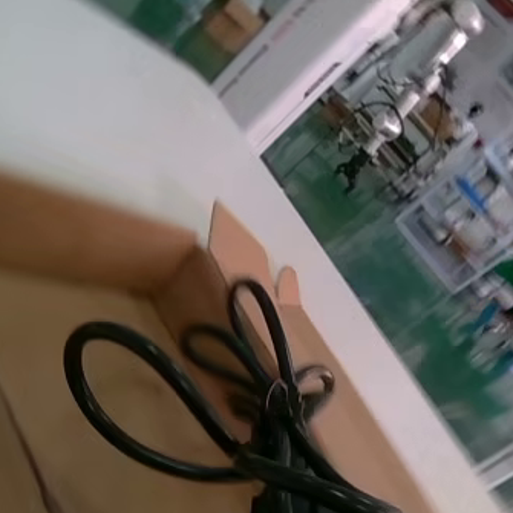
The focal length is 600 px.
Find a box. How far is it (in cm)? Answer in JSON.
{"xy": [231, 22], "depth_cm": 517.8}
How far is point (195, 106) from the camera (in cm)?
78.2
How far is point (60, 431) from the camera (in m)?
0.26
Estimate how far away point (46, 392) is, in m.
0.27
